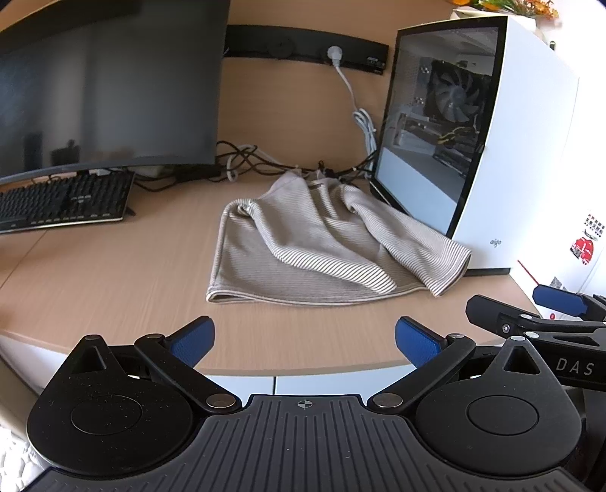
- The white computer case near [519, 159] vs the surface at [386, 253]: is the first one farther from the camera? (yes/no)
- no
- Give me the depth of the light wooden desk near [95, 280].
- 31.2 centimetres
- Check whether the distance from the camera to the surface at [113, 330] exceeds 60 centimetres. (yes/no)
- no
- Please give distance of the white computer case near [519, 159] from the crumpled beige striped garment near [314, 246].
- 35.0 centimetres
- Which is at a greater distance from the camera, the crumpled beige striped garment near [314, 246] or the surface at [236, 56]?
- the surface at [236, 56]
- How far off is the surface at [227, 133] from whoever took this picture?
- 63.3 centimetres
